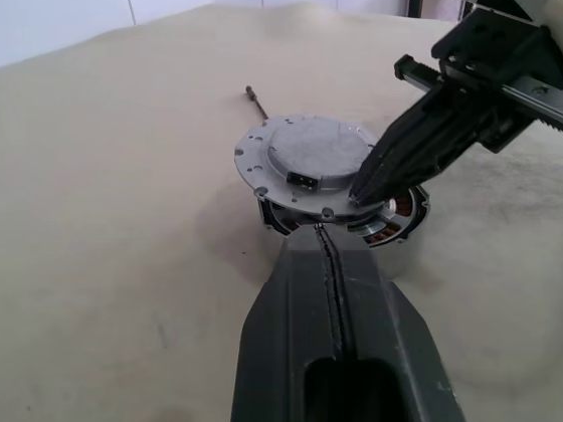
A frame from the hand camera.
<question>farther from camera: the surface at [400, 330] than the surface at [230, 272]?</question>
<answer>No</answer>
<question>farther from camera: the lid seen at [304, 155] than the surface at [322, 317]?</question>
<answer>Yes</answer>
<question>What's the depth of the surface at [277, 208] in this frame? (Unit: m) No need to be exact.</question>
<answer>0.18 m</answer>
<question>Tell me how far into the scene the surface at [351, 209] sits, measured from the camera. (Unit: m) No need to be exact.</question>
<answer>0.16 m</answer>
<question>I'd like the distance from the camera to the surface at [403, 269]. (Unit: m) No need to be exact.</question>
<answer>0.17 m</answer>
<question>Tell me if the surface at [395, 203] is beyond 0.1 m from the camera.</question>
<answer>Yes</answer>
